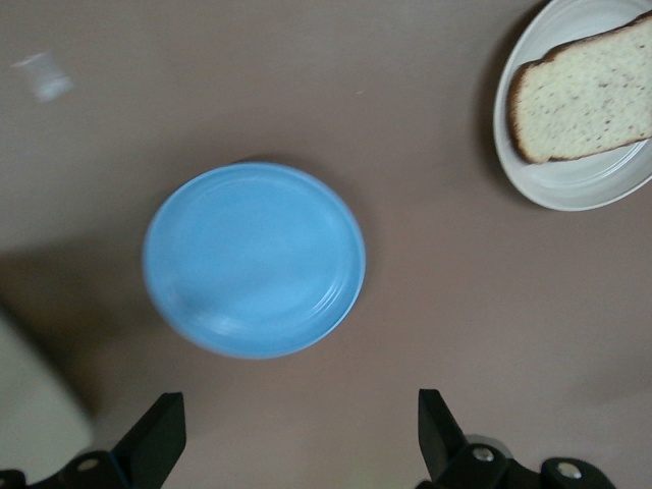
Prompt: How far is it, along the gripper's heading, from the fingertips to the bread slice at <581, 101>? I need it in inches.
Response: 8 in

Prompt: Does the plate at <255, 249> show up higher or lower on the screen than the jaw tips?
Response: Higher

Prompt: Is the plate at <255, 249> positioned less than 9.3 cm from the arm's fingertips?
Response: Nope

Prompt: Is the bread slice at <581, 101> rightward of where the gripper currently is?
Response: Yep

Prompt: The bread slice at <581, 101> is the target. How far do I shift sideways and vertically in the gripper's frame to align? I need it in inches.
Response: 9 in to the right, 7 in up

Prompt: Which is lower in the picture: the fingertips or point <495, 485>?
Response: Point <495, 485>

